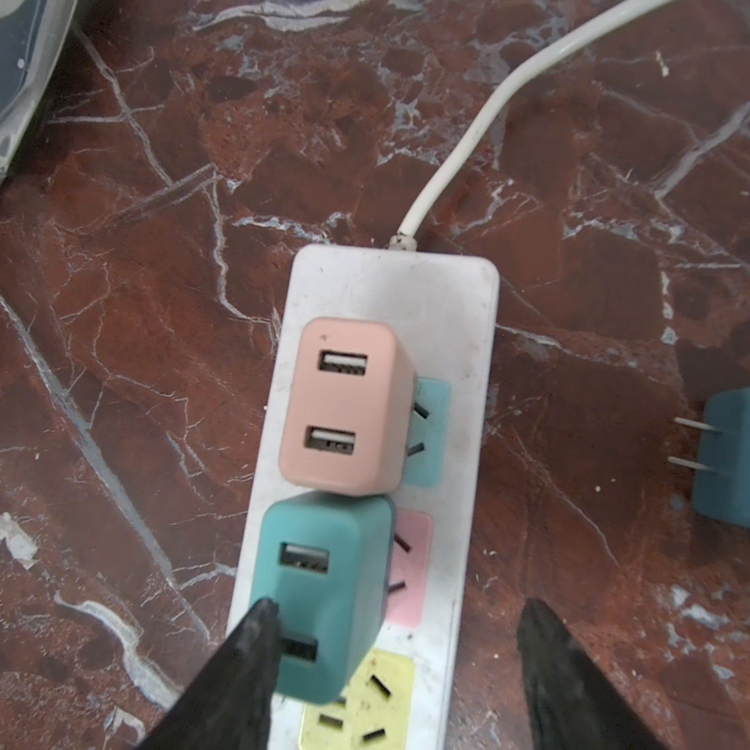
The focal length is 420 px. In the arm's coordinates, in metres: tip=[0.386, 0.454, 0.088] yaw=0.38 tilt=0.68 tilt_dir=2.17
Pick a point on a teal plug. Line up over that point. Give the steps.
Teal plug: pixel (324, 585)
Where the gripper would land: (421, 573)
Error right in the picture ≈ -0.017 m
Error up in the picture ≈ 0.006 m, after correcting for the viewing angle (in raw pixels, the point is below the landing spot)
Picture right, in the arm's axes = (cos(yaw), sin(yaw)) = (cos(0.38), sin(0.38)) = (0.929, 0.371)
Picture up, in the arm's axes = (-sin(yaw), cos(yaw)) = (-0.371, 0.929)
Move = error right × picture right + error up × picture up = -0.017 × (0.929, 0.371) + 0.006 × (-0.371, 0.929) = (-0.018, -0.001) m
Target = tip + move = (0.386, 0.454) + (-0.018, -0.001) = (0.368, 0.453) m
Distance to move = √((-0.018)² + (-0.001)²) = 0.018 m
Lined up before moving (within 0.02 m)? 0.018 < 0.02, so yes
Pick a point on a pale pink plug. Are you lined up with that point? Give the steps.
Pale pink plug: pixel (340, 404)
Where the gripper would land: (421, 573)
Error right in the picture ≈ -0.015 m
Error up in the picture ≈ 0.045 m
Picture right, in the arm's axes = (cos(yaw), sin(yaw)) = (cos(0.38), sin(0.38)) = (0.929, 0.371)
Picture up, in the arm's axes = (-sin(yaw), cos(yaw)) = (-0.371, 0.929)
Move = error right × picture right + error up × picture up = -0.015 × (0.929, 0.371) + 0.045 × (-0.371, 0.929) = (-0.031, 0.036) m
Target = tip + move = (0.386, 0.454) + (-0.031, 0.036) = (0.355, 0.490) m
Distance to move = √((-0.031)² + 0.036²) = 0.048 m
Lined up (within 0.02 m)? 0.048 ≥ 0.02, so no
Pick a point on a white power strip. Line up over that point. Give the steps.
White power strip: pixel (459, 310)
Where the gripper would land: (421, 573)
Error right in the picture ≈ 0.014 m
Error up in the picture ≈ 0.082 m
Picture right, in the arm's axes = (cos(yaw), sin(yaw)) = (cos(0.38), sin(0.38)) = (0.929, 0.371)
Picture up, in the arm's axes = (-sin(yaw), cos(yaw)) = (-0.371, 0.929)
Move = error right × picture right + error up × picture up = 0.014 × (0.929, 0.371) + 0.082 × (-0.371, 0.929) = (-0.017, 0.081) m
Target = tip + move = (0.386, 0.454) + (-0.017, 0.081) = (0.369, 0.535) m
Distance to move = √((-0.017)² + 0.081²) = 0.083 m
Lined up before moving (within 0.02 m)? 0.083 ≥ 0.02, so no
